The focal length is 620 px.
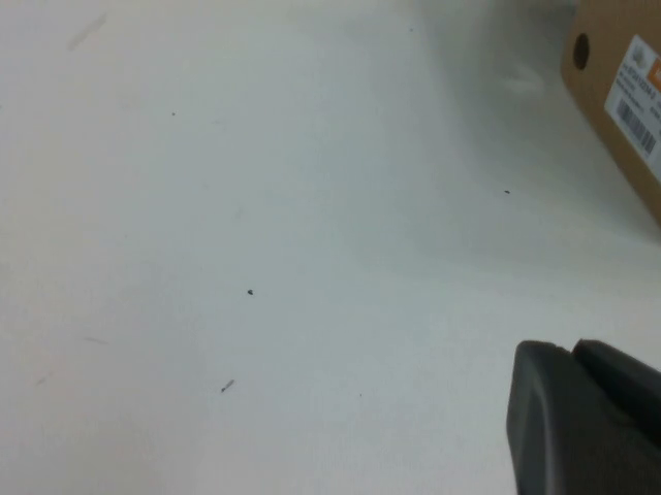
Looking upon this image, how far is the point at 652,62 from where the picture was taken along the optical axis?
0.357m

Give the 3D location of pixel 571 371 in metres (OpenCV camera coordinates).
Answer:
(0.038, 0.017, 0.098)

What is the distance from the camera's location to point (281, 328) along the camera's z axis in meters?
0.268

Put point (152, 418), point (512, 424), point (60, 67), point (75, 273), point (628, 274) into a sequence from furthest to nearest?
point (60, 67)
point (628, 274)
point (75, 273)
point (152, 418)
point (512, 424)

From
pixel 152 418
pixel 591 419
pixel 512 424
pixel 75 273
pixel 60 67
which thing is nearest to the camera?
pixel 591 419

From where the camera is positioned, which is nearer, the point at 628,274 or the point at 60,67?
the point at 628,274

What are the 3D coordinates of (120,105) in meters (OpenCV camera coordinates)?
(-0.124, -0.094, 0.379)

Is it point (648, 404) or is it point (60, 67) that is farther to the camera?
point (60, 67)

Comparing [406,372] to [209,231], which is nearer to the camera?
[406,372]

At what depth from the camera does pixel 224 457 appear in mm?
223

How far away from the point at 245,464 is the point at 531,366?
146 mm

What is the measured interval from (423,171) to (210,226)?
131mm

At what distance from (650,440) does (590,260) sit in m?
0.261

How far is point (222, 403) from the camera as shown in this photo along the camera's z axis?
0.238 m

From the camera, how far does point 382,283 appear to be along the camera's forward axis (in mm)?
294

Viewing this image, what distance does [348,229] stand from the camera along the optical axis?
32.0 cm

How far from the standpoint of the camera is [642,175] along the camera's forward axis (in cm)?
35.8

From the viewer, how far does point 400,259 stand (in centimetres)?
30.7

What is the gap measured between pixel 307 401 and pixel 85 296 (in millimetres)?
107

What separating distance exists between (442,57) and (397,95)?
7.8 centimetres

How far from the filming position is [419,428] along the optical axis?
23.9cm

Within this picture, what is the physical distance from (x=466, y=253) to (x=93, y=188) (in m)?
0.192

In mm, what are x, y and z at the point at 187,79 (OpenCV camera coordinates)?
(-91, -119, 410)
